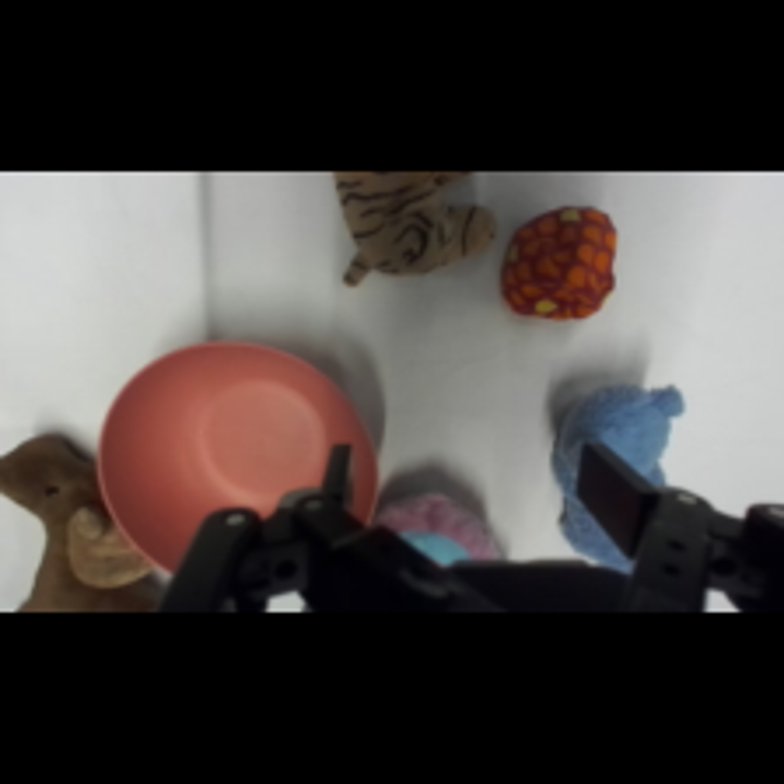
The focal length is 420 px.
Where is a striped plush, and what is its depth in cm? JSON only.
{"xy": [407, 225], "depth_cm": 21.8}
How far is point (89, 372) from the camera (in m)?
0.31
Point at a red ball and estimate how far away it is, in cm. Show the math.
Position in the image: (561, 264)
Opposite edges: (558, 211), (558, 320)
Size in the image = 320 - 211 = 109 px
True size ≈ 6.4 cm
Depth = focal length × true size / size in the image = 420 × 6.4 / 109 = 24.7 cm
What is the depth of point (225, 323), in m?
0.30
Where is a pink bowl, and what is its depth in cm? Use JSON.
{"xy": [229, 446], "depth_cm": 31.8}
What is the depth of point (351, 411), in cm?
26.0
